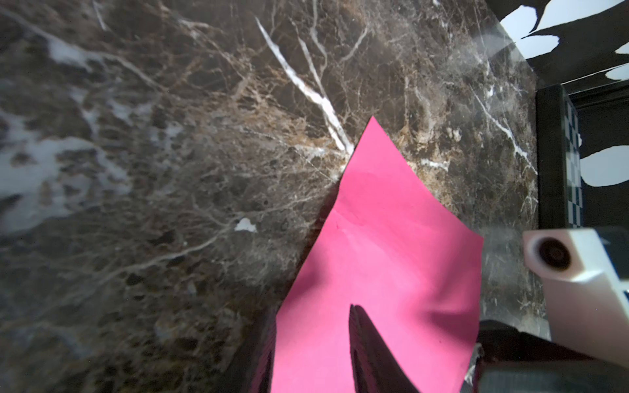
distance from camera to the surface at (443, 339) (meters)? 0.151 m
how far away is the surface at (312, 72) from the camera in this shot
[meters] 0.116 m
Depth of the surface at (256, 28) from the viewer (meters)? 0.100 m
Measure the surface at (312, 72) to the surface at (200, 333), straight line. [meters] 0.121 m
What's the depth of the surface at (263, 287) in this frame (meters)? 0.097 m
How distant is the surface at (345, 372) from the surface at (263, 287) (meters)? 0.065 m
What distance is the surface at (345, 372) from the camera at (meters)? 0.114 m
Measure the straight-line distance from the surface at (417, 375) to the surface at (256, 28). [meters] 0.208 m
